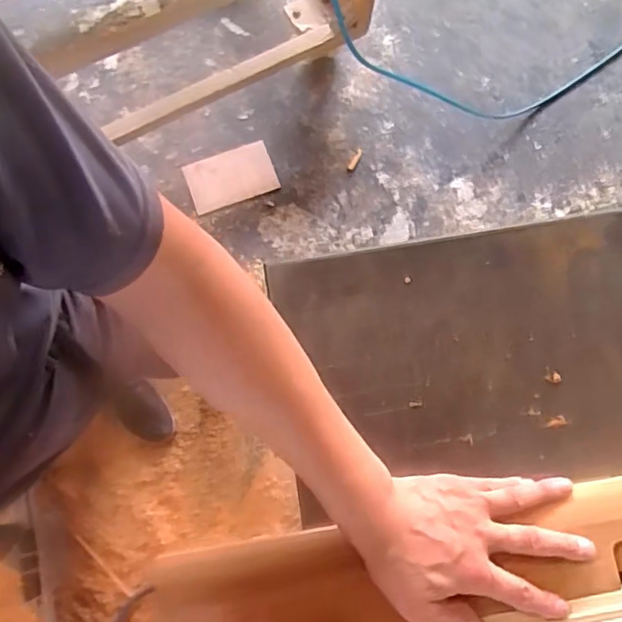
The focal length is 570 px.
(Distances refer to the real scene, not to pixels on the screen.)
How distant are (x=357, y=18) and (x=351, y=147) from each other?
0.330 m

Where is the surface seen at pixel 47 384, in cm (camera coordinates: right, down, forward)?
(-21.4, 5.7, 47.0)

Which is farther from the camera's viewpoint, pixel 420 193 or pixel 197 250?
pixel 420 193

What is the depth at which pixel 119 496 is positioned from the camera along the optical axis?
4.455 ft

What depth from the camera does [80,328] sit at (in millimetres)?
494

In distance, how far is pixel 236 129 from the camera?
1.572 metres

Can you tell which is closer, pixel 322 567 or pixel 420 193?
pixel 322 567

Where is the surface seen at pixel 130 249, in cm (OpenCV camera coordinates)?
(-10.3, -3.6, 32.3)

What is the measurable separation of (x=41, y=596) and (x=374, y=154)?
4.167 ft

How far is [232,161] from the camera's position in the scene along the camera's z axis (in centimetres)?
153.2

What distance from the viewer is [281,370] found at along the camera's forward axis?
1.287 ft

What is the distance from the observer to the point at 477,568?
430mm

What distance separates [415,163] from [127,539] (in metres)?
1.179

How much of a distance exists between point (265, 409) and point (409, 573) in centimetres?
15.9

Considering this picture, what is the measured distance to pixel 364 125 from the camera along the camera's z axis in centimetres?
153.0

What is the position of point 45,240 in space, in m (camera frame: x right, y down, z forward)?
(-0.135, -0.037, 0.288)

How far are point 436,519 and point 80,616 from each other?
1169mm

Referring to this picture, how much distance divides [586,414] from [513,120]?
123.9cm

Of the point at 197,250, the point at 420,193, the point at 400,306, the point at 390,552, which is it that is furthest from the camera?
the point at 420,193

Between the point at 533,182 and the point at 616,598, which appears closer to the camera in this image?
the point at 616,598

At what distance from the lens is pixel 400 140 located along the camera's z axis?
1529mm

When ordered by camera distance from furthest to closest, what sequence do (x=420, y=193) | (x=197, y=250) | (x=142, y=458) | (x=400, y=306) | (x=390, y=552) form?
(x=420, y=193), (x=142, y=458), (x=400, y=306), (x=390, y=552), (x=197, y=250)

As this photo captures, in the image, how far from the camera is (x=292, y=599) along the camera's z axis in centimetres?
45.8
